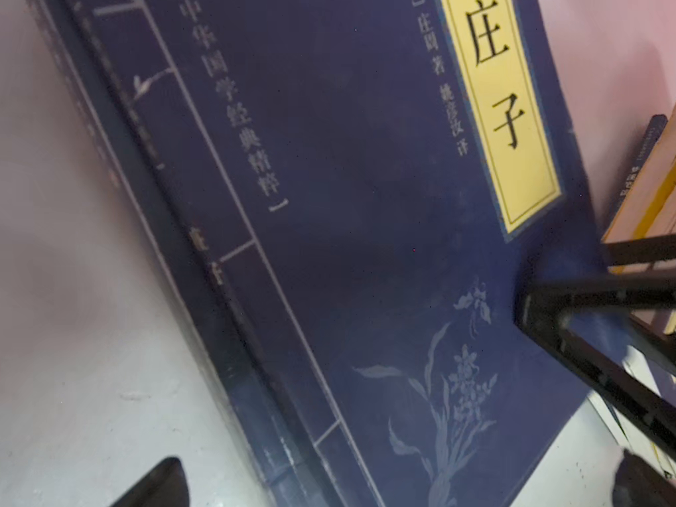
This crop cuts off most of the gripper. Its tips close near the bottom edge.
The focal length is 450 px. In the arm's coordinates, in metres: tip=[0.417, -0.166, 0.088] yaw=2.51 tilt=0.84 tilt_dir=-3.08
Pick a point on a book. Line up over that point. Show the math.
Book: at (303, 54)
Going straight down, the gripper lands at: (328, 441)
Offset right in the picture ≈ -0.011 m
Offset up in the picture ≈ 0.091 m
Picture right, in the arm's axes = (cos(yaw), sin(yaw)) = (cos(2.51), sin(2.51)) = (-0.807, 0.590)
Picture up, in the arm's axes = (-sin(yaw), cos(yaw)) = (-0.590, -0.807)
Move = offset right · picture right + offset up · picture up = -0.011 · (-0.807, 0.590) + 0.091 · (-0.590, -0.807) = (-0.045, -0.080) m
Goal = tip + move = (0.417, -0.166) + (-0.045, -0.080) = (0.372, -0.246) m
Distance to move = √((-0.045)² + (-0.080)²) = 0.092 m
Already lined up (within 0.02 m)? 0.092 ≥ 0.02, so no
